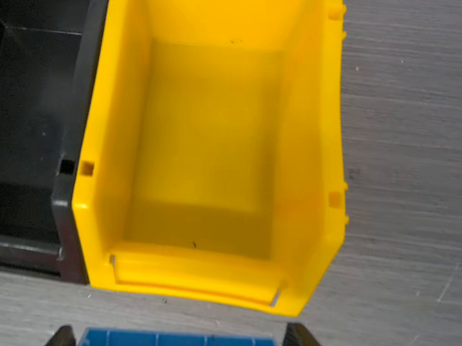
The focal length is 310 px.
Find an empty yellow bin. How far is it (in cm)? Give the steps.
Position in the image: (327, 126)
Edge pixels: (90, 102), (341, 139)
Span in pixels = √((341 − 90)² + (139 − 102)²) = 254 px
Physical span ≈ 11.9 cm
Depth = focal length × physical span / span in pixels = 310 × 11.9 / 254 = 14.5 cm
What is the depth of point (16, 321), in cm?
20.6
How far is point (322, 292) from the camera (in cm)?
20.2
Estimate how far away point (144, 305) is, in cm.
20.3
